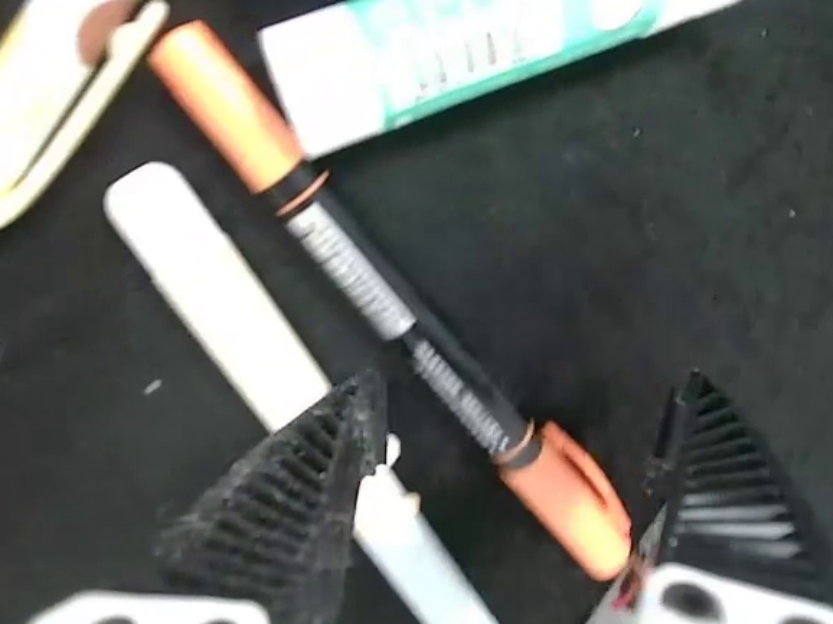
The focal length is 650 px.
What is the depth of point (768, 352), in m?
0.158
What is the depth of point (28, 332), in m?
0.117
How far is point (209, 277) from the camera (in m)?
0.117
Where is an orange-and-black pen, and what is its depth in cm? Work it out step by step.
Location: (554, 476)
Opposite edges: (163, 37), (626, 557)
Size in the image = sqrt((626 - 163)^2 + (557 - 37)^2) = 696 px
True size: about 14.4 cm
Distance = focal length * true size / size in the image = 650 * 14.4 / 696 = 13.4 cm
